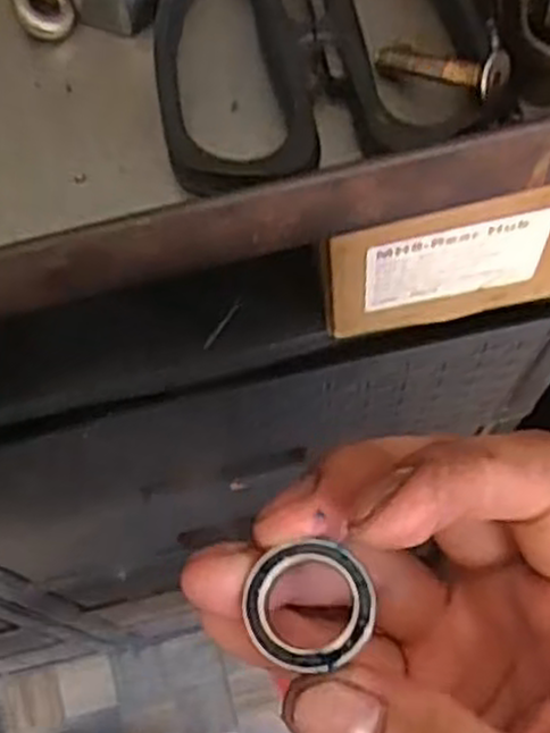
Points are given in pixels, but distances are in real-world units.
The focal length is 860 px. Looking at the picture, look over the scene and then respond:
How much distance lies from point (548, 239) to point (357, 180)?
107 mm

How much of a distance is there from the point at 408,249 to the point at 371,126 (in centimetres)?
6.5

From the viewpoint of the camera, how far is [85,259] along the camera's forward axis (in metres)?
0.211

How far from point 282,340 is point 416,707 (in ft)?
0.708

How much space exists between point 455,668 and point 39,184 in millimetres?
160

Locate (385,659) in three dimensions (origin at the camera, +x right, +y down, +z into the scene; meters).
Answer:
(0.028, 0.072, 0.204)

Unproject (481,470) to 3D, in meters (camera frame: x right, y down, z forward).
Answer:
(0.040, 0.020, 0.165)

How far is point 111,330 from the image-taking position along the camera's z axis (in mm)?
343

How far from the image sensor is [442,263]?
0.296 m

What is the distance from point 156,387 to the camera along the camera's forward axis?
1.171ft

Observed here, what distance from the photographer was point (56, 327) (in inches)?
13.19

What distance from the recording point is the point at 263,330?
35.3 centimetres

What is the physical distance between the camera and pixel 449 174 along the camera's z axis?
0.715 feet

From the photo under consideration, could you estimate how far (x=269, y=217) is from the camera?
0.708ft

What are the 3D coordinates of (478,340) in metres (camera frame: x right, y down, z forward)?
(0.086, -0.009, 0.374)

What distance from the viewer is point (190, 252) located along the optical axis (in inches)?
8.53
